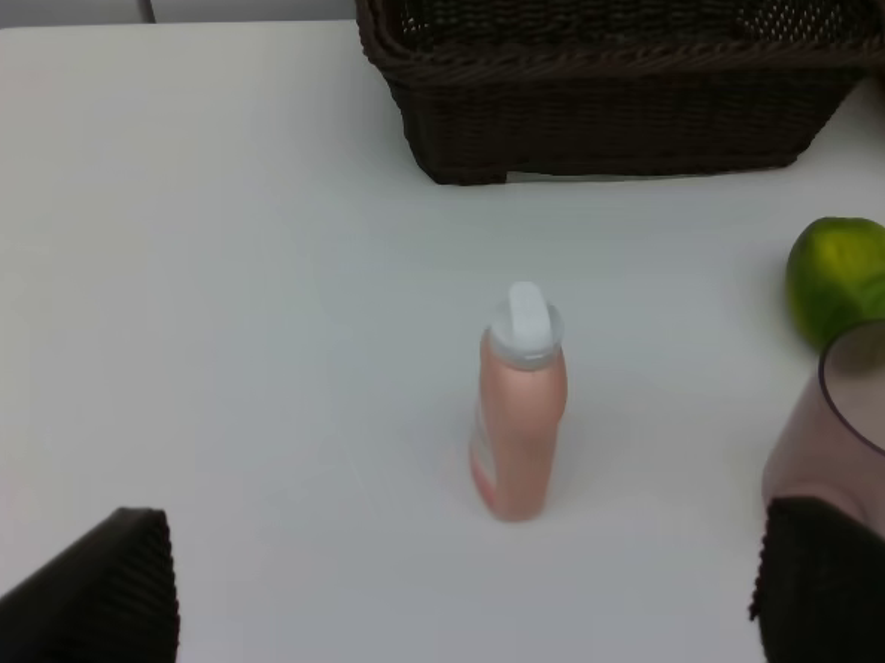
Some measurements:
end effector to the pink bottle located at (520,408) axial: 20cm.
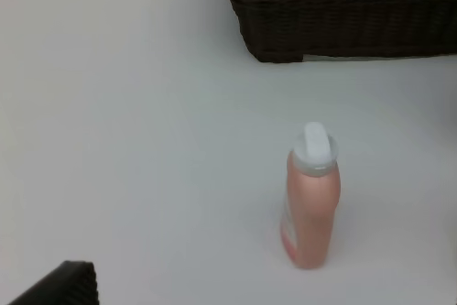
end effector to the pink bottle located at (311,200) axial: 20cm.
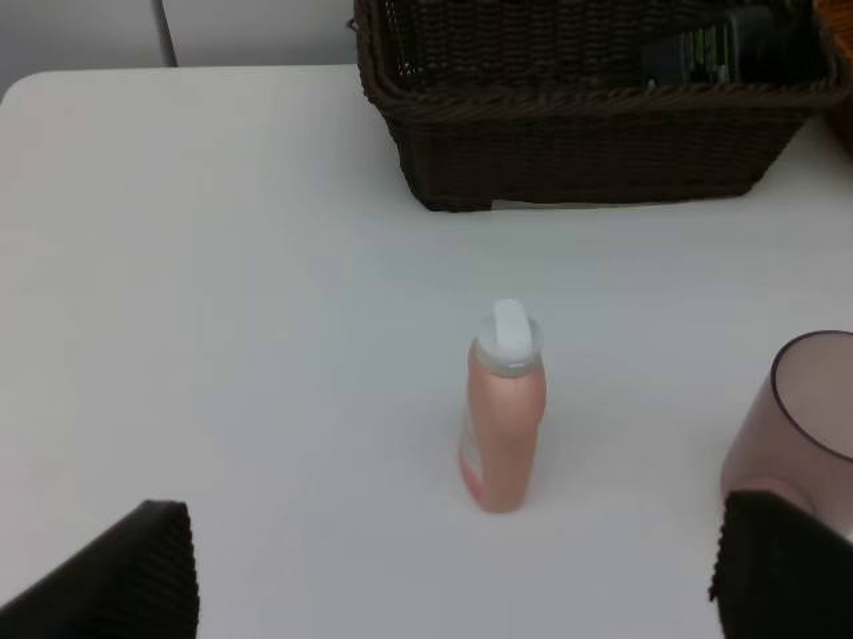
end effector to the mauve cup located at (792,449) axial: 18cm.
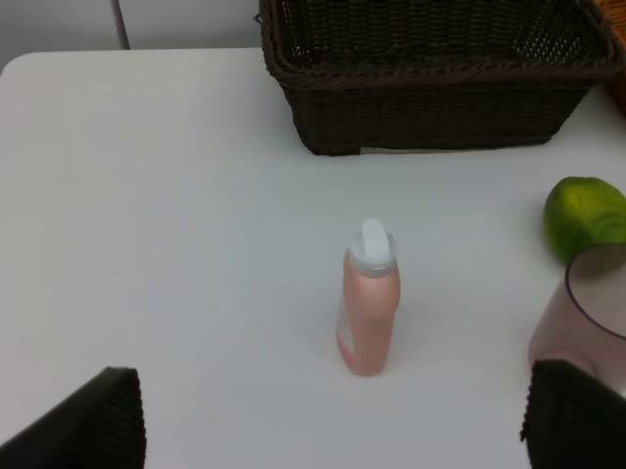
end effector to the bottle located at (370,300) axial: 20cm.
